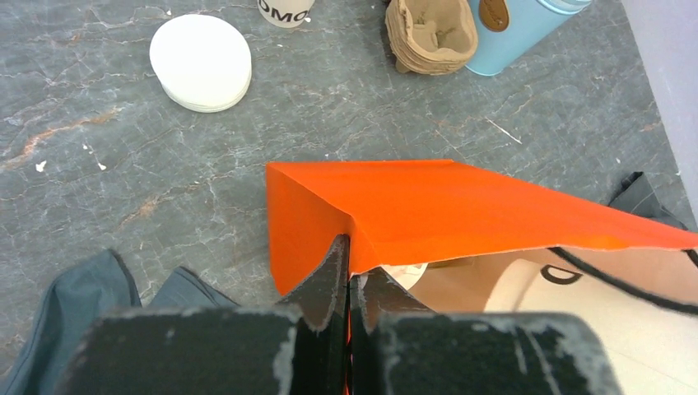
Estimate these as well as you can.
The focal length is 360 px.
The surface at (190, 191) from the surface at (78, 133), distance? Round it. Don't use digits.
Five inches
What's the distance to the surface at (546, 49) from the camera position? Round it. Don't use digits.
Twenty-three inches
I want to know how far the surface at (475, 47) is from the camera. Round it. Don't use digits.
Seventeen inches
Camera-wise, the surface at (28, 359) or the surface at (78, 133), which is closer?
The surface at (28, 359)
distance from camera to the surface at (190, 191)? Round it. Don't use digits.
Fourteen inches
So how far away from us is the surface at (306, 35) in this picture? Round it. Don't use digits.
Seventeen inches
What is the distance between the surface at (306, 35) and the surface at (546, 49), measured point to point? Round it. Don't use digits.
Sixteen inches
